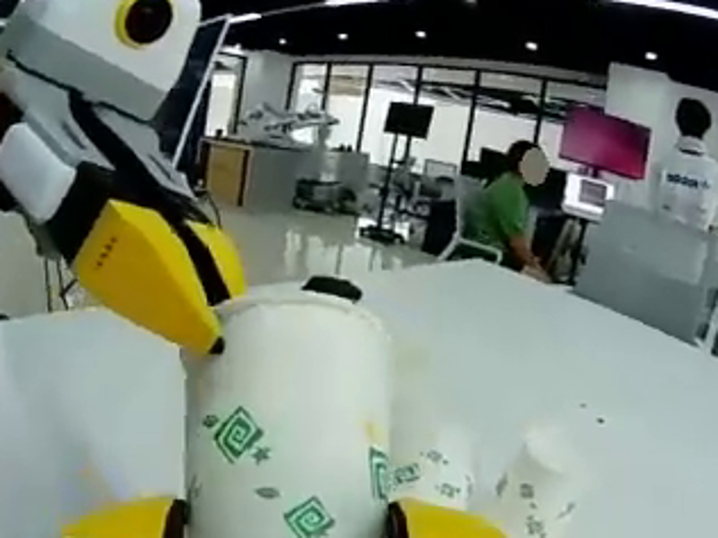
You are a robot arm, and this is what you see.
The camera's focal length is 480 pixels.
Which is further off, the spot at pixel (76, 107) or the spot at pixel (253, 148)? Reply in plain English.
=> The spot at pixel (253, 148) is deeper.
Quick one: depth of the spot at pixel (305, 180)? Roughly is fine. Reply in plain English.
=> About 540 centimetres from the camera.
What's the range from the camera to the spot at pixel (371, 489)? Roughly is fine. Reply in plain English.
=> About 12 centimetres.
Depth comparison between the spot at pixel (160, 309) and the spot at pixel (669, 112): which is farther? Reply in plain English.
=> I think the spot at pixel (669, 112).
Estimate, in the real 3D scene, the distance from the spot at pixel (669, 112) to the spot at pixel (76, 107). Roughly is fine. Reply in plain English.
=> I'd say 550 centimetres.
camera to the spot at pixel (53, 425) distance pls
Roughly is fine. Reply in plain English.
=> Roughly 31 centimetres from the viewpoint.
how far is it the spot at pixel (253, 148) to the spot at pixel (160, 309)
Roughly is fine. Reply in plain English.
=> roughly 498 centimetres
